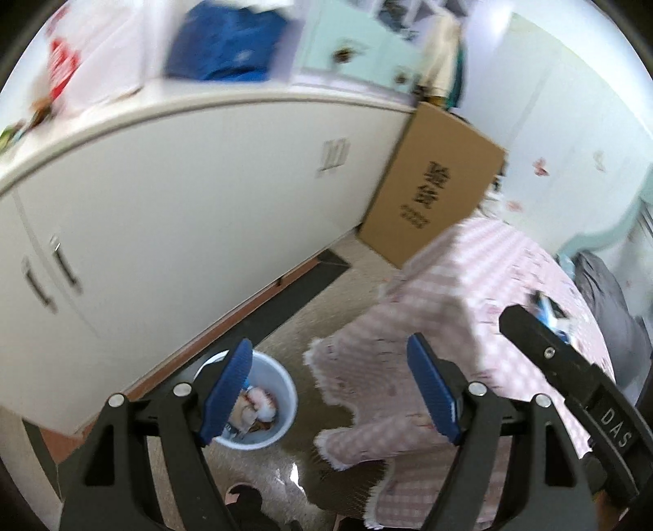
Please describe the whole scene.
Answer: A wide-angle view looks down into a room with a row of white cabinets along the left and a tall cardboard box standing at their far end. A small bin with some rubbish in it sits on the floor, and a pink and white checked cloth with a fringed edge is draped on the right near a grey pillow. Black gripper fingers with blue pads reach in from the bottom of the picture.
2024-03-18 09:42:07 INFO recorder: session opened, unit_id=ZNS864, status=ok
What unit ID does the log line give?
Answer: The unit ID in the log line is ZNS864.
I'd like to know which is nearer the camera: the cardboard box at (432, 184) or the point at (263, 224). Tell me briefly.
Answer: It's the point at (263, 224).
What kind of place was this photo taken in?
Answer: Indoors, in what looks like a bedroom
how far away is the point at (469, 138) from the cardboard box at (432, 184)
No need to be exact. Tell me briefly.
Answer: approx 28 cm
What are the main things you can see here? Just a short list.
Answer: White cabinets, cardboard box, small bin, pink checked cloth, grey pillow, blue bag
